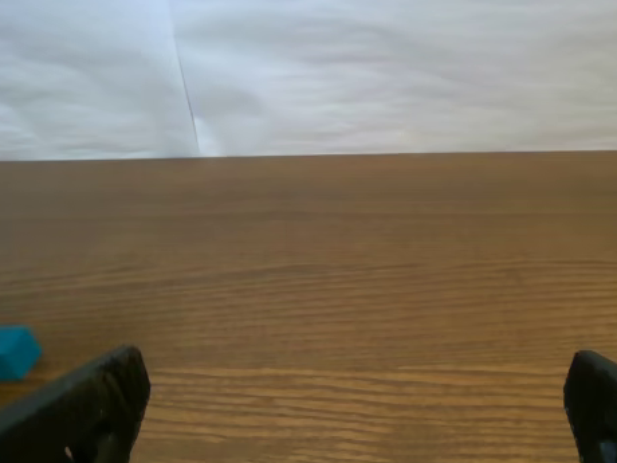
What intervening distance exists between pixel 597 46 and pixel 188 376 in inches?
23.00

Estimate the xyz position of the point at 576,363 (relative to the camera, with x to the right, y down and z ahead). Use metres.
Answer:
(0.058, 0.028, 0.088)

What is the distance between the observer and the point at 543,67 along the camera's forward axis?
531 millimetres

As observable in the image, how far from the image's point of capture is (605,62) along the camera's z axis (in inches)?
20.36

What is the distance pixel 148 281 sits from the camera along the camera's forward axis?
1.371 ft

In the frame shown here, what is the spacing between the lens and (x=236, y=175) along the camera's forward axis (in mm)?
595

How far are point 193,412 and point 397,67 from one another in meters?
0.462

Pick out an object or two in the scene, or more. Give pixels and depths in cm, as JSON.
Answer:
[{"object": "white wall", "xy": [464, 73], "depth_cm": 54.9}, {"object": "blue cube", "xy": [4, 353], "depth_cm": 32.1}]

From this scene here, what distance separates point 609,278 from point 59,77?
69.0 centimetres

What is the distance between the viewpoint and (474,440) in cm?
24.9

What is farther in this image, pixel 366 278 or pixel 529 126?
pixel 529 126

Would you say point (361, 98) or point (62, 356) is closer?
point (62, 356)

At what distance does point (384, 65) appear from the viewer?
0.557 meters

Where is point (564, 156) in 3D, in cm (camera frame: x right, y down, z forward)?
(35.0, -10.4, 57.0)

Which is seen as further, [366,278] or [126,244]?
[126,244]

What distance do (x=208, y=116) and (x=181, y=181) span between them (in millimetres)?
103

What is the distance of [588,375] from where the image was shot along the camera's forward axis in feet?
0.273

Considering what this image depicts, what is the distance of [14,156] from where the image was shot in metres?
0.693
